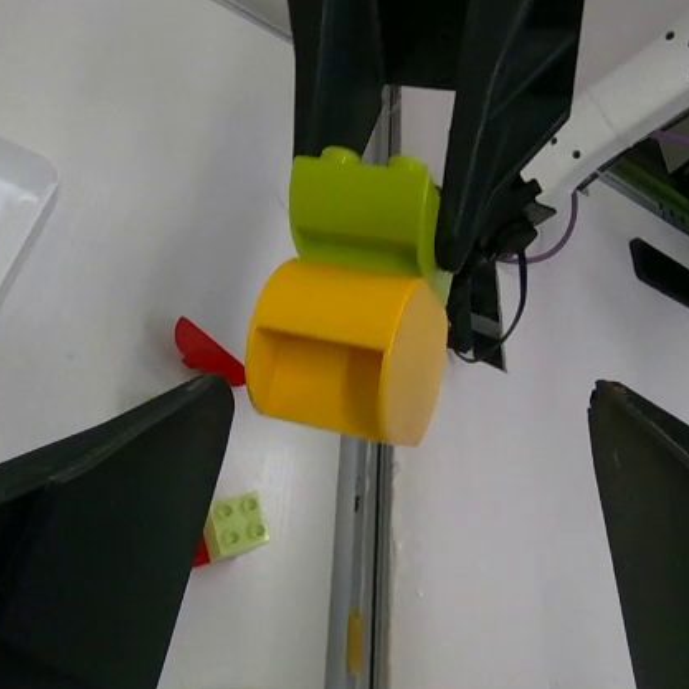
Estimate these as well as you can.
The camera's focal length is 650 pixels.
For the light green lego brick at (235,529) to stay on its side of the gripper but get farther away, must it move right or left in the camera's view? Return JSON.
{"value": "left"}

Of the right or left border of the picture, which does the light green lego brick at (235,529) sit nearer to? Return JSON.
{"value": "left"}

